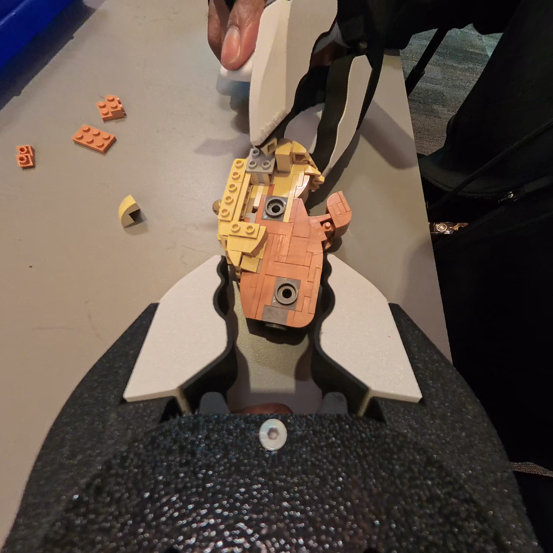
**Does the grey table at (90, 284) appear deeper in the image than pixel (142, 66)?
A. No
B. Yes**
A. No

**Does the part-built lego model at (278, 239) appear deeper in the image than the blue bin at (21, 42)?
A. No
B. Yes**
A. No

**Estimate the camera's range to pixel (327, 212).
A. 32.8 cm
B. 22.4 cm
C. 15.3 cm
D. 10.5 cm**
C. 15.3 cm

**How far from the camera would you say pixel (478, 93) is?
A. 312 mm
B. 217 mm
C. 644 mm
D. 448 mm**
B. 217 mm

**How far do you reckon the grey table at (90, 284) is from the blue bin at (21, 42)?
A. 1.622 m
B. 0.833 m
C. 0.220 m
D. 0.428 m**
C. 0.220 m

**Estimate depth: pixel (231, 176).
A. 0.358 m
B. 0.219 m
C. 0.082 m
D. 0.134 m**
D. 0.134 m

